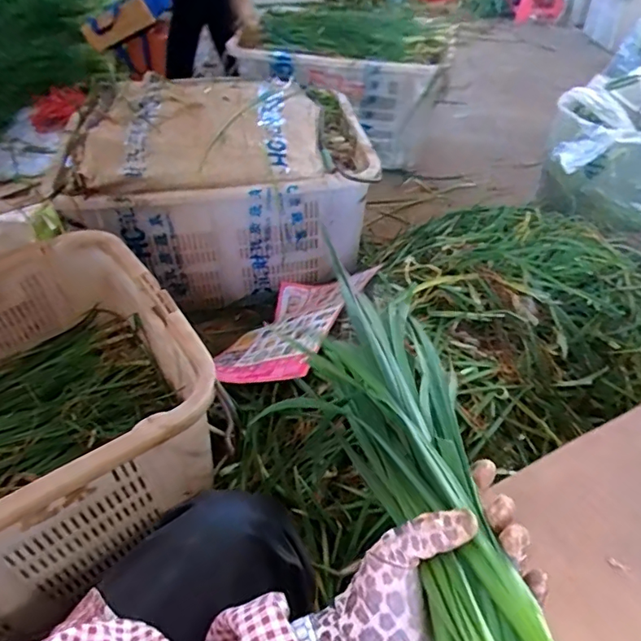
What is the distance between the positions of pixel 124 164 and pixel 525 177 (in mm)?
1171

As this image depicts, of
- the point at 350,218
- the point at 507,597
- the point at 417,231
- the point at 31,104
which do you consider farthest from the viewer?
the point at 31,104

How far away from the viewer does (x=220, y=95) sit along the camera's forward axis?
3.676 ft

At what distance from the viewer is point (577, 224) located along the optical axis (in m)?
1.07

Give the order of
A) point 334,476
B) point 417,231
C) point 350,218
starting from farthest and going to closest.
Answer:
point 417,231 > point 350,218 > point 334,476

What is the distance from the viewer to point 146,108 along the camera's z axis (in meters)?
1.10

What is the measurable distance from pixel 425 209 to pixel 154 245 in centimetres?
84.5

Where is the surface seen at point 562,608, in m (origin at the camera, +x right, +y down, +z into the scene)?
(0.215, 0.256, 0.451)

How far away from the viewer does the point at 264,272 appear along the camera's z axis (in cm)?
115.2

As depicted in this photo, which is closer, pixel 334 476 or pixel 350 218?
pixel 334 476

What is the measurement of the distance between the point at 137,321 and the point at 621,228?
102.5cm

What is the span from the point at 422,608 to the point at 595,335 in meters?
0.80

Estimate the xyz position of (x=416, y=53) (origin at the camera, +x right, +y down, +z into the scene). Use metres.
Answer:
(0.275, -0.761, 1.448)

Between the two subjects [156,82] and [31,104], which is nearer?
[156,82]

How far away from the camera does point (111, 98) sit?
1153 millimetres

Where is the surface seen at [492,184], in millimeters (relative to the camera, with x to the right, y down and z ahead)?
(543, -430, 1606)

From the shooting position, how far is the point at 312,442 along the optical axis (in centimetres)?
81.2

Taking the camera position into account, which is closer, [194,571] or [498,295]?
[194,571]

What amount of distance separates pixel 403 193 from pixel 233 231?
74.0 cm

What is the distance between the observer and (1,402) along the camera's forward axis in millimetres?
823

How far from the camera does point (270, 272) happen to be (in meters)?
1.16

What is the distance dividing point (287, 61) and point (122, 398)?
1.09 metres

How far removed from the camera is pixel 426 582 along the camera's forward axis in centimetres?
29.9
